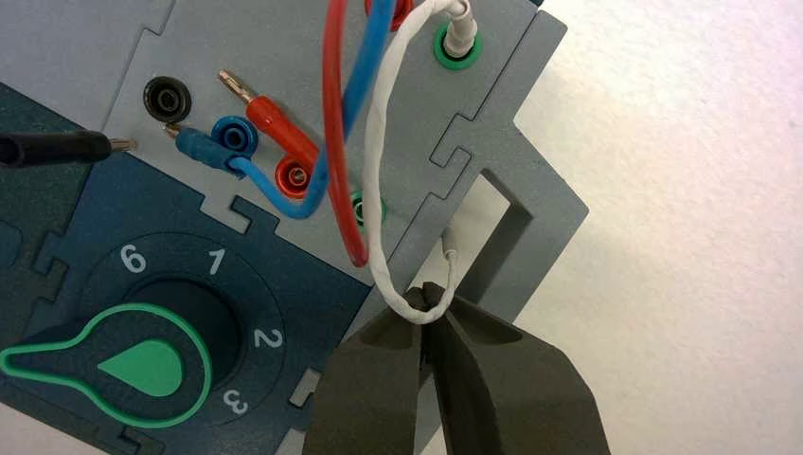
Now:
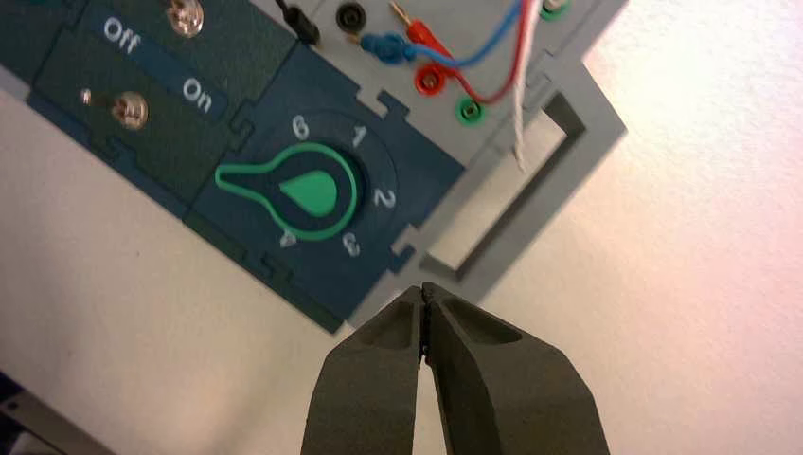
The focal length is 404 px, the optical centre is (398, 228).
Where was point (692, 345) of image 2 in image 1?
[647, 340]
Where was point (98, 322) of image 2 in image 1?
out of view
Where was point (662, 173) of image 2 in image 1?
[576, 129]
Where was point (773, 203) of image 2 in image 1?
[723, 147]
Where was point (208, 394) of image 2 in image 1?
out of view
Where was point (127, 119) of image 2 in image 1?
out of view
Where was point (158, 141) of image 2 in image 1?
out of view
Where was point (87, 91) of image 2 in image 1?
out of view
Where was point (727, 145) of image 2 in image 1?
[655, 79]
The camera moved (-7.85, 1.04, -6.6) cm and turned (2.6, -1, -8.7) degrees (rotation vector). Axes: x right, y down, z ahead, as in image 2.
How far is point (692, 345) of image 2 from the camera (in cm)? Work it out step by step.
Same point in image 1: (647, 340)
Lens distortion: small
Corrected for the turn = (647, 340) rotated by (-2.6, 1, 8.7) degrees = (639, 399)
Parallax in y = 399 - 345 = 54 px
Pixels from centre = 399 - 228 = 171 px
Depth = (focal length * move down - pixels from centre * move ahead) / parallax = (404 * 1.04 - 171 * (-6.6)) / 54 = (420.16 - (-1128.6)) / 54 = 1548.76 / 54 = 28.7 cm
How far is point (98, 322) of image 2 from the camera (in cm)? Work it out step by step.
Same point in image 1: out of view, so can't triangulate
Depth: about 32.4 cm
